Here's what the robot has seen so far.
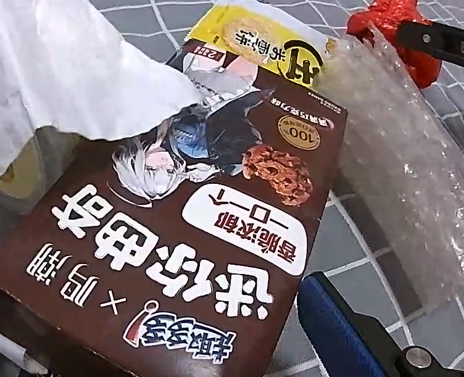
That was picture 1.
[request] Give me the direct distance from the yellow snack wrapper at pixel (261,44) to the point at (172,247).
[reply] approx. 165 millimetres
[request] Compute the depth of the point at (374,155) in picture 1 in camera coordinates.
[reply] approx. 168 millimetres
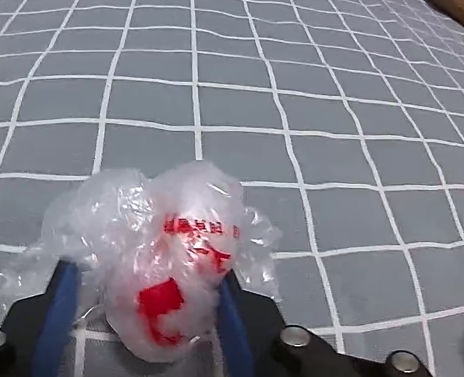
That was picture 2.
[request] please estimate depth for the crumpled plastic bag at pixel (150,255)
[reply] approx. 99 millimetres
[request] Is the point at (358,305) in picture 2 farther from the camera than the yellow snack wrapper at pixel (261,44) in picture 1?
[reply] no
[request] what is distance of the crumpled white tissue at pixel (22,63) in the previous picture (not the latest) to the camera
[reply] approx. 99 millimetres
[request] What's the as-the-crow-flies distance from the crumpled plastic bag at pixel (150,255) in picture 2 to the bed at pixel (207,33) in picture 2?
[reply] approx. 216 millimetres
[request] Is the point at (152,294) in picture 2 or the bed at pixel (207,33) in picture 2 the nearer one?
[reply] the point at (152,294) in picture 2
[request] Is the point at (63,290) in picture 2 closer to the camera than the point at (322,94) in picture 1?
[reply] yes
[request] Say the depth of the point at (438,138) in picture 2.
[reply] approx. 241 millimetres
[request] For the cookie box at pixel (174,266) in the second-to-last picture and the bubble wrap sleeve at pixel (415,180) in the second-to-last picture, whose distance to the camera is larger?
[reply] the bubble wrap sleeve
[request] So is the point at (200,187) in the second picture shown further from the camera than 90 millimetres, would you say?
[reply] yes
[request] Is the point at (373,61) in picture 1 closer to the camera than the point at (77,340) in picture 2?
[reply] no
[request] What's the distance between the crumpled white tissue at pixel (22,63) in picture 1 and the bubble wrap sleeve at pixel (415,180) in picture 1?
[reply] approx. 162 millimetres
